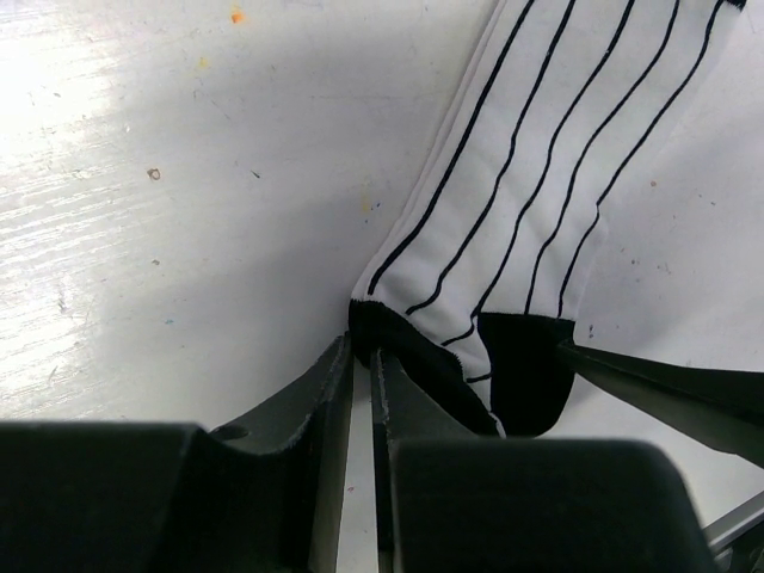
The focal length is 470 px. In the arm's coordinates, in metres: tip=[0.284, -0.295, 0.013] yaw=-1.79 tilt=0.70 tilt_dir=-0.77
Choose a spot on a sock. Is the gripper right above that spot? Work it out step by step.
Sock: pixel (577, 88)
Spot straight below the gripper: (361, 345)
Gap right in the picture ≈ 0.078 m
Gap up in the picture ≈ 0.079 m
Picture right, in the arm's axes = (cos(yaw), sin(yaw)) = (cos(-1.79), sin(-1.79)) = (-0.217, -0.976)
Picture up, in the arm's axes = (-sin(yaw), cos(yaw)) = (0.976, -0.217)
Move = gap right × picture right + gap up × picture up = 0.078 × (-0.217, -0.976) + 0.079 × (0.976, -0.217) = (0.060, -0.093) m
New position = tip + move = (0.284, -0.295) + (0.060, -0.093) = (0.344, -0.388) m
Length of the move = √(0.060² + (-0.093)²) = 0.111 m
Lined up (within 0.02 m)? 0.111 ≥ 0.02, so no
